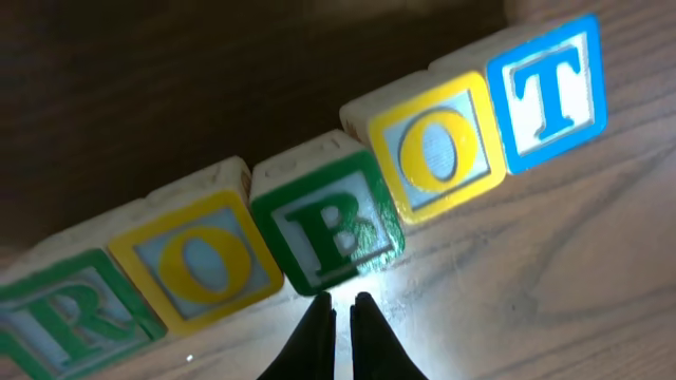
> A person stands in front of the camera, facing it. Which of their hands, left or right, is farther from the yellow block seen at (454, 107)?
Right
> Which side of centre, left or right, is the only one the yellow block seen at (454, 107) is present in?
Right
> If the items were listed from top to bottom as they appear in the image, would the yellow block seen at (454, 107) come after the cube seen at (322, 209)?
No
